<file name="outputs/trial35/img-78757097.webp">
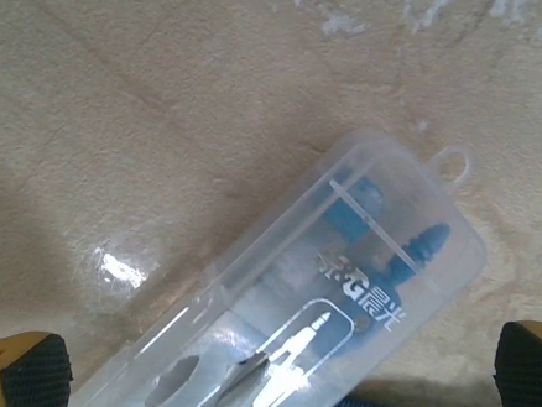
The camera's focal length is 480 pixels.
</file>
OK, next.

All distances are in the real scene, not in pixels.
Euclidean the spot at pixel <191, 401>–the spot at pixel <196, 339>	1.7 cm
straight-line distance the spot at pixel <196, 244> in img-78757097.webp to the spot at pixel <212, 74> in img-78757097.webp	3.8 cm
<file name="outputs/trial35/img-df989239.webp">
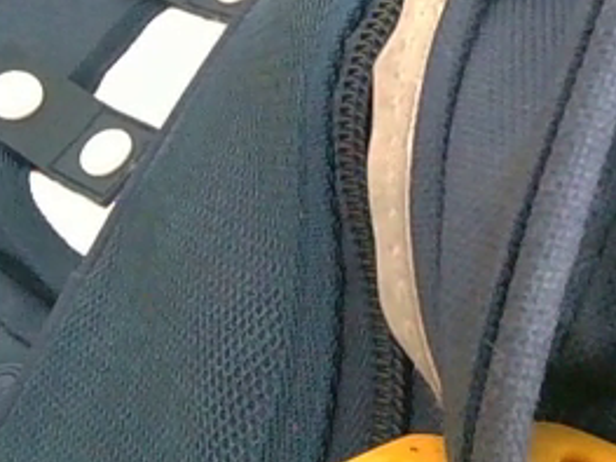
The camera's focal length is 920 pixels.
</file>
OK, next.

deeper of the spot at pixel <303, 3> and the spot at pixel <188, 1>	The spot at pixel <188, 1>
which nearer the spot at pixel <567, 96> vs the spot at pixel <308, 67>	The spot at pixel <567, 96>
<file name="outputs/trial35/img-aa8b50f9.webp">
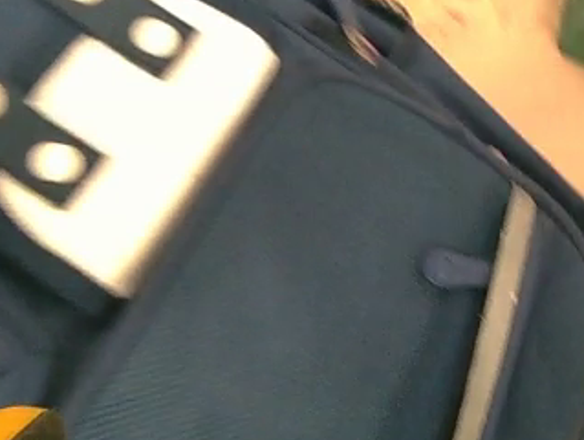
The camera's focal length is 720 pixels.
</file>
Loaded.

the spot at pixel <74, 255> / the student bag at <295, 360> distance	8.0 cm
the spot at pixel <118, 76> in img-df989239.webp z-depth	30.6 cm
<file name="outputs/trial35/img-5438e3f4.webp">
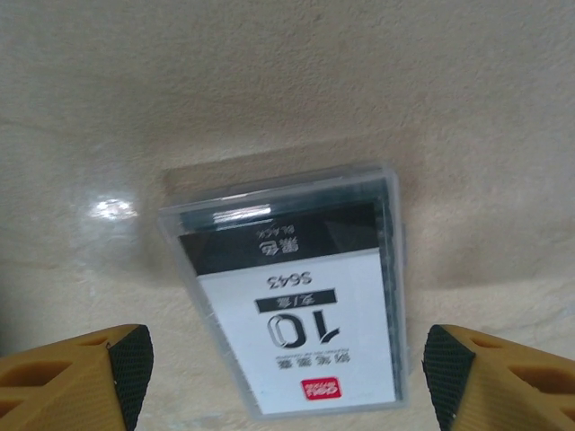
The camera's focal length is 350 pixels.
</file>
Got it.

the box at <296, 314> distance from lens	9.4 cm
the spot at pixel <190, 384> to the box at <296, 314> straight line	6.7 cm
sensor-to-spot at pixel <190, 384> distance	13.3 cm
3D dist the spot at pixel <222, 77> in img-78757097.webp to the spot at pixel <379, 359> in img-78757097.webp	8.5 cm
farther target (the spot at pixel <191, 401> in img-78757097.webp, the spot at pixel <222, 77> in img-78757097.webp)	The spot at pixel <191, 401> in img-78757097.webp
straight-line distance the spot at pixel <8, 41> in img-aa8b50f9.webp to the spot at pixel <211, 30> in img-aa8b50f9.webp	7.2 cm
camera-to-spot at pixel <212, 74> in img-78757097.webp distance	9.4 cm
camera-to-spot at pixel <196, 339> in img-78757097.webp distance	11.3 cm
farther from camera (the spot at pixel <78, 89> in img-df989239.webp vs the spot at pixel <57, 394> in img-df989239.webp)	The spot at pixel <78, 89> in img-df989239.webp
